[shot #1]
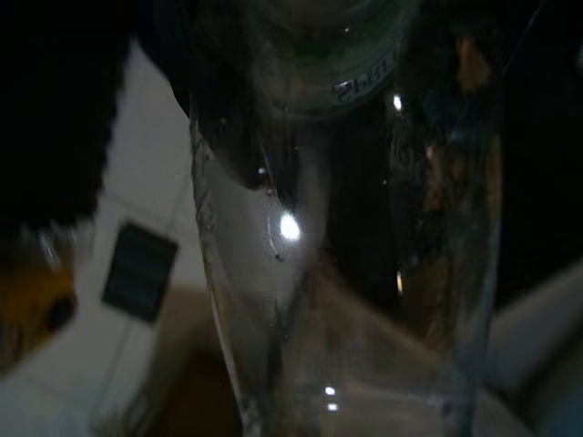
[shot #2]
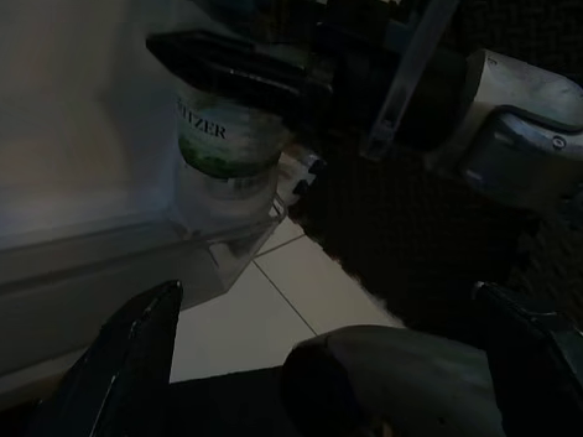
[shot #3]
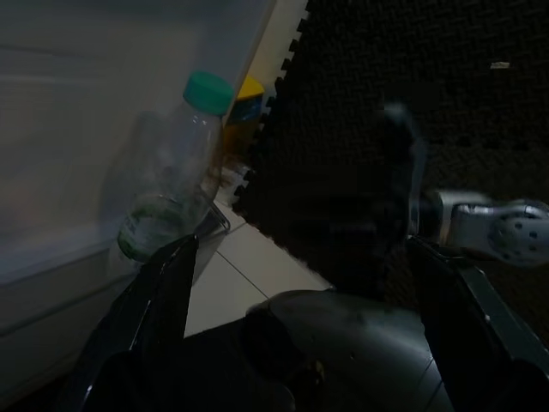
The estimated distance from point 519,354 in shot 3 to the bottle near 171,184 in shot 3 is 0.262 metres.
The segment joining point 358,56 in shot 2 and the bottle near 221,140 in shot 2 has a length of 0.085 metres.
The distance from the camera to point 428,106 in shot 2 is 0.221 metres.
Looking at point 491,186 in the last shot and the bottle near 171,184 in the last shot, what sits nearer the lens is the bottle near 171,184 in the last shot.
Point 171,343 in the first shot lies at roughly 0.864 metres from the camera.
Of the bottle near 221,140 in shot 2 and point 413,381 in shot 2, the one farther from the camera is point 413,381 in shot 2.
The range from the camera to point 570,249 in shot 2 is 0.743 metres.
